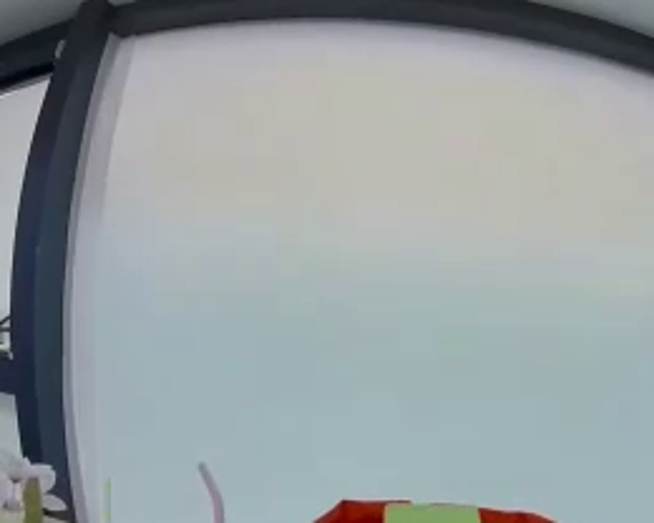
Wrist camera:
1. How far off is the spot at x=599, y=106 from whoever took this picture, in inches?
28.0
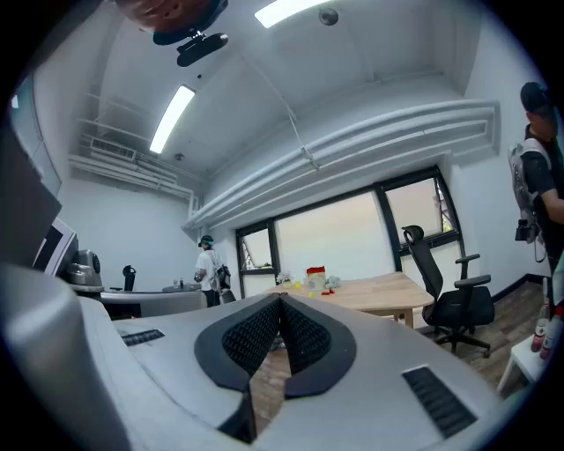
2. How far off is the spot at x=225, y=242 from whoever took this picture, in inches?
94.5
